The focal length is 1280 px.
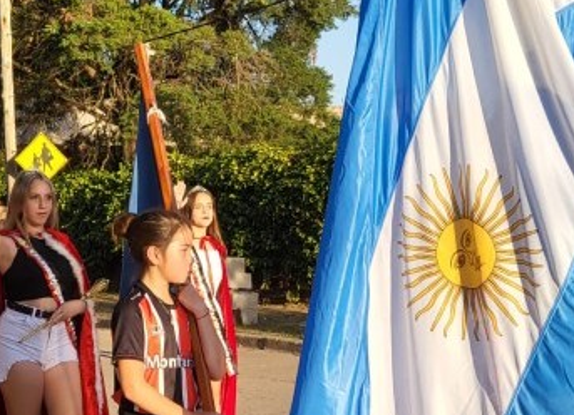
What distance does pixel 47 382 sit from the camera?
20.3 ft

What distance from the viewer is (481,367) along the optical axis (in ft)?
13.1

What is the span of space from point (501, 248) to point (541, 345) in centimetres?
33

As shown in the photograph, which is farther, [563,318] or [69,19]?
[69,19]

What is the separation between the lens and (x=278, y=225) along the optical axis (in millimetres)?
19977

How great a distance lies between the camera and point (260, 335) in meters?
15.4

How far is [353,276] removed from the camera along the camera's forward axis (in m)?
4.11

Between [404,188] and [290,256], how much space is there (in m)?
15.6

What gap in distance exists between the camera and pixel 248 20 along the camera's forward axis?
2933cm

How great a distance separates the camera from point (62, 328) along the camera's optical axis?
6.29 metres

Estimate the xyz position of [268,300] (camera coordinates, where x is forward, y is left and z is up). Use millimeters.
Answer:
(20445, 294, -1484)

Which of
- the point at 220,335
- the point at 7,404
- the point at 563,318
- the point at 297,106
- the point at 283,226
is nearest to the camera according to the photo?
the point at 563,318

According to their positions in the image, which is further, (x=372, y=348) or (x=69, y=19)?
(x=69, y=19)

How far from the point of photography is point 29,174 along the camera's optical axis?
6225 mm

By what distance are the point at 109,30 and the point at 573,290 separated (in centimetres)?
2228

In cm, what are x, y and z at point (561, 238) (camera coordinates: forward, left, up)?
(393, -82, -10)

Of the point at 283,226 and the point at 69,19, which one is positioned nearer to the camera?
the point at 283,226

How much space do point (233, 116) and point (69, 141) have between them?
4.69m

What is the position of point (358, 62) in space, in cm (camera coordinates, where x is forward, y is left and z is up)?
(420, -23, 47)

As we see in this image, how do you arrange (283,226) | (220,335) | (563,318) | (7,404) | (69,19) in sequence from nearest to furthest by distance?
(563,318) → (220,335) → (7,404) → (283,226) → (69,19)

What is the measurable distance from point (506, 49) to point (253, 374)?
29.4 feet

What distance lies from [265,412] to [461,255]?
6.41 meters

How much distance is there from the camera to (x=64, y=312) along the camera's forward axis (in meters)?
6.18
